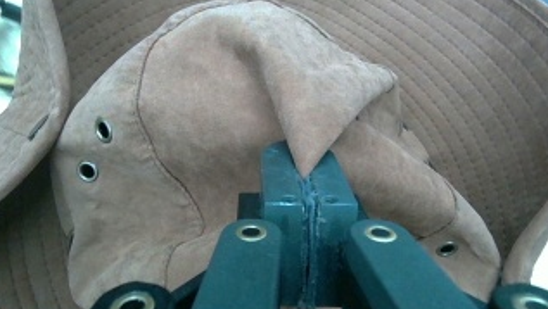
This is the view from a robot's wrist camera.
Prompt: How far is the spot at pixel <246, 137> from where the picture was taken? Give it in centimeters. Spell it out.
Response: twelve centimetres

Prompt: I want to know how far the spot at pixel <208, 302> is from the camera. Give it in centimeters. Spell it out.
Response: five centimetres

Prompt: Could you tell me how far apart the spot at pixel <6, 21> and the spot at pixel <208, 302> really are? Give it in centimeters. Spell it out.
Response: fifty-four centimetres

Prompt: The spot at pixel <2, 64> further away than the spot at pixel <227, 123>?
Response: yes

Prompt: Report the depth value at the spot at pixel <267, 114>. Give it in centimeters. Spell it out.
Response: twelve centimetres

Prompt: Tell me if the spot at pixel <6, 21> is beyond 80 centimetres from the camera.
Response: no

